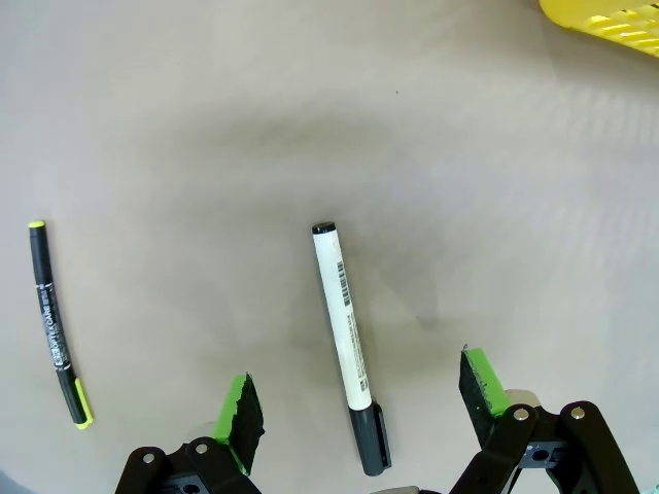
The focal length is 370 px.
1. What distance separates the pen located at 51,320 from the camera? (in cm)
16.9
2. What distance separates pixel 576,111 from the camera? (in cm)
14.0
3. What distance separates the marker located at 340,314 from the camera? (in cm)
16.4
4. What distance separates pixel 236,447 from the camera? (in cm)
9.8
